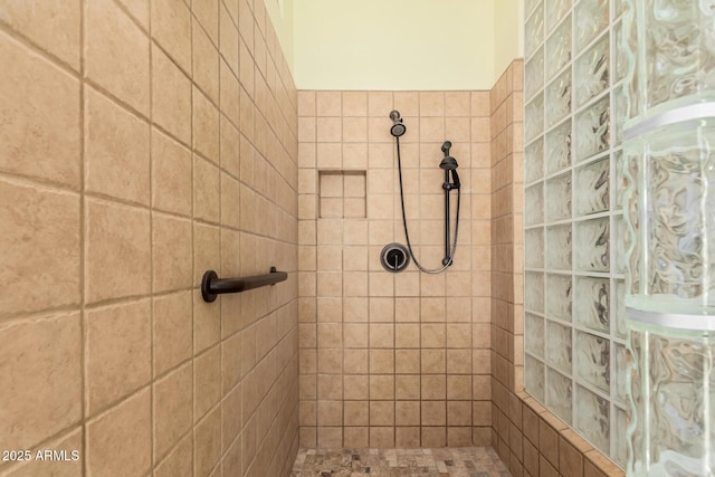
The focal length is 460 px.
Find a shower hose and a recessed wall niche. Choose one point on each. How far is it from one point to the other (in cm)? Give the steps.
Shower hose: at (446, 219), depth ~ 231.0 cm
Recessed wall niche: at (342, 194), depth ~ 246.2 cm
Gap across the image ~ 53.9 cm
Depth gap = 246.2 - 231.0 = 15.2 cm
Straight-line distance = sqrt(gap across the image**2 + depth gap**2) = sqrt(53.9**2 + 15.2**2) = 56.0 cm
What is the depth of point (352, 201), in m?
2.46
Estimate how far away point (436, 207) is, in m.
2.38
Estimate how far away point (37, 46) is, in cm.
69.7
